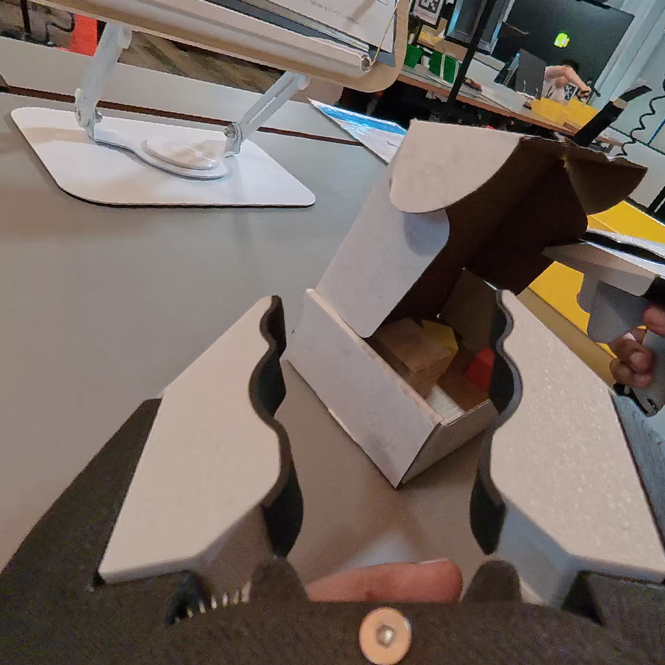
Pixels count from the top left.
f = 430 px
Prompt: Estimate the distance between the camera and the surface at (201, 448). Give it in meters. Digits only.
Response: 0.083

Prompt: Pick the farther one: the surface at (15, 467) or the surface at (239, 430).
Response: surface at (15, 467)

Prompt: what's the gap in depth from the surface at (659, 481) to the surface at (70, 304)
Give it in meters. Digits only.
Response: 0.194

